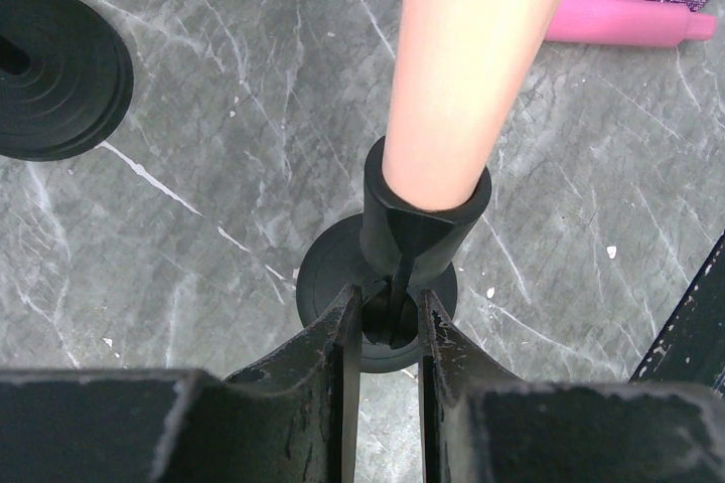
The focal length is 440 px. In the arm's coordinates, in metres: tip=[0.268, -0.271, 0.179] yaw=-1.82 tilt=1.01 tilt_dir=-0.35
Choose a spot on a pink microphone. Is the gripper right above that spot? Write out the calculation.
Pink microphone: pixel (609, 22)
Where the gripper would land: (365, 294)
Gap right in the image ~ 0.176 m
Gap up in the image ~ 0.208 m
Image right, in the arm's axes = (cos(yaw), sin(yaw)) = (cos(-1.82), sin(-1.82)) = (-0.247, -0.969)
Image up, in the arm's axes = (-sin(yaw), cos(yaw)) = (0.969, -0.247)
Move = gap right * image right + gap up * image up = 0.176 * (-0.247, -0.969) + 0.208 * (0.969, -0.247) = (0.158, -0.222) m
Goal = tip + move = (0.268, -0.271) + (0.158, -0.222) = (0.426, -0.493) m
Length of the move = sqrt(0.158**2 + (-0.222)**2) = 0.272 m
Lined up (within 0.02 m)? 0.272 >= 0.02, so no
